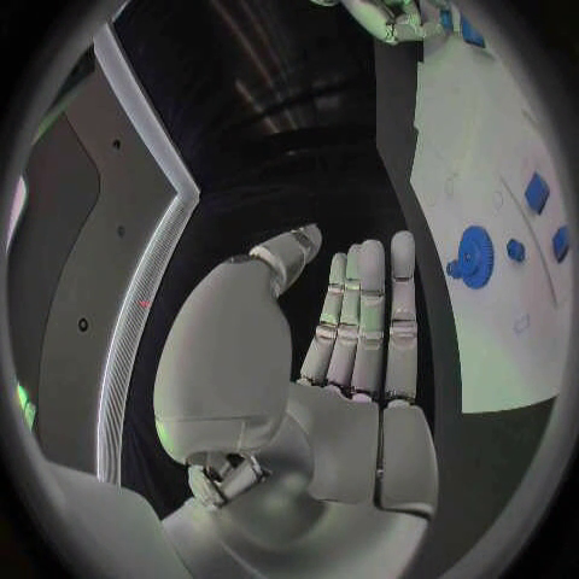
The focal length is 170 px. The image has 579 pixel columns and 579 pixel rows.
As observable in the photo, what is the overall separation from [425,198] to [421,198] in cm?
1.9

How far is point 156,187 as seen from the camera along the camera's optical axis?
1121 millimetres

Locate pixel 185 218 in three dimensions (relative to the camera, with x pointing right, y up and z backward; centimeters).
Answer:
(-103.0, 54.9, -133.0)

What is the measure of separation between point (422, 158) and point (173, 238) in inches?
66.06

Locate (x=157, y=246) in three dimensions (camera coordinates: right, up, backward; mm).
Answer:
(-1159, 298, -1112)

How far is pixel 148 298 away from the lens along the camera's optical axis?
3.355 feet

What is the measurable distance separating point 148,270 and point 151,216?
1.348ft

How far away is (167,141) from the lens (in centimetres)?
118.8

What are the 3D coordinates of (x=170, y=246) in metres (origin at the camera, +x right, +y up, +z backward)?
(-1.076, 0.307, -1.202)

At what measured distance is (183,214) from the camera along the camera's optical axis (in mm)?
1323

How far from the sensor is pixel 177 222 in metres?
1.270

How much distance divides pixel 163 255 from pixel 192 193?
24.84 inches

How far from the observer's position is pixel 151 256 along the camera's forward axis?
1.065 metres

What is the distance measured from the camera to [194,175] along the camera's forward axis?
1.457 meters

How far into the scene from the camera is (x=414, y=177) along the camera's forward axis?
0.909 ft

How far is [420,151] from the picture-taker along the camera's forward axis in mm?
223
